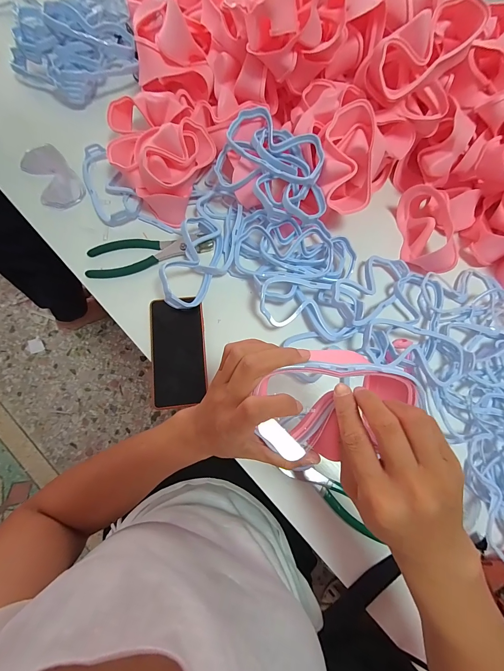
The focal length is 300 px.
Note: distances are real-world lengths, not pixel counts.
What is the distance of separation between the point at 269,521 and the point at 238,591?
0.754ft

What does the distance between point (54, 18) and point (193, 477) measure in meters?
0.822

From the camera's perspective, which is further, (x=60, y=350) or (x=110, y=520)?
(x=60, y=350)

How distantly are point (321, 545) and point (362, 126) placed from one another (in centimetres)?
60.8

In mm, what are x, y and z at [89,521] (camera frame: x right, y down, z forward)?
(-155, 177, 282)

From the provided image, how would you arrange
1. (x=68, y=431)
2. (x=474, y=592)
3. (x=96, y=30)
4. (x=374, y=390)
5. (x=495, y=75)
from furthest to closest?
(x=68, y=431) > (x=96, y=30) > (x=495, y=75) > (x=374, y=390) > (x=474, y=592)

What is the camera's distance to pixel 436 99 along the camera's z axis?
17.39 inches

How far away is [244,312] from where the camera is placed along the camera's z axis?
47.5 centimetres

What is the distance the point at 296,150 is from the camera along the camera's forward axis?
1.525ft

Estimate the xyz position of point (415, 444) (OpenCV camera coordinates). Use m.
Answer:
(0.101, 0.068, 0.183)

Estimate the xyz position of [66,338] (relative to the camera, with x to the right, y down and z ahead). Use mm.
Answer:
(-778, 13, 1240)

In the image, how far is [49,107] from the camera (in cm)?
61.8

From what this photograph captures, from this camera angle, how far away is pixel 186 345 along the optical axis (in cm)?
45.4

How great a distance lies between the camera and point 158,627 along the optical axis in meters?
0.196

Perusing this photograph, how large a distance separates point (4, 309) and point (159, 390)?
125.8 cm

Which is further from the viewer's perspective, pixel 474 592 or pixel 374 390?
pixel 374 390

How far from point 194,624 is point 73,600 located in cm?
8.3

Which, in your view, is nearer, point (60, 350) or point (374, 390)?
point (374, 390)

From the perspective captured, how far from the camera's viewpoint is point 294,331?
0.461 meters

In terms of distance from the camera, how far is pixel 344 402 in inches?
8.73

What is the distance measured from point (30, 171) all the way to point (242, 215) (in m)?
0.381

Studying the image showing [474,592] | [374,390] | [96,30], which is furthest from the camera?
[96,30]

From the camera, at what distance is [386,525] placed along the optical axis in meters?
0.175
